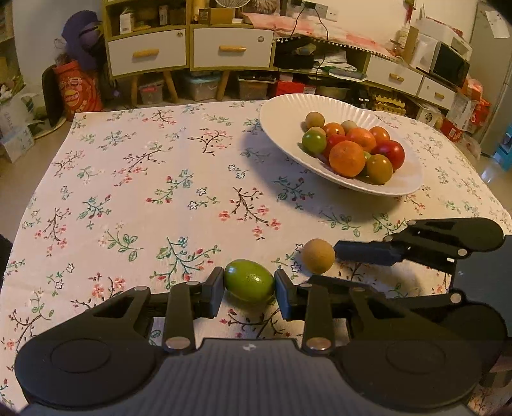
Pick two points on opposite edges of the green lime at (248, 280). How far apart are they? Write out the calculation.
Actual size ≈ 2.7 cm
Opposite edges: (242, 302), (255, 262)
Size in the image = √((255 - 242)² + (302 - 262)²) = 42 px
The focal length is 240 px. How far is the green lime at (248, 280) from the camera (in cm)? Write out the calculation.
Distance from the camera = focal length × actual size / size in the image = 240 × 2.7 / 42 = 15.4 cm
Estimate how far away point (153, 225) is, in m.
0.19
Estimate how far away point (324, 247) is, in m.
0.17
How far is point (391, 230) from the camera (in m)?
0.21
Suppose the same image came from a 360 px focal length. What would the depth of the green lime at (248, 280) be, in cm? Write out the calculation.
Distance from the camera = focal length × actual size / size in the image = 360 × 2.7 / 42 = 23.1 cm
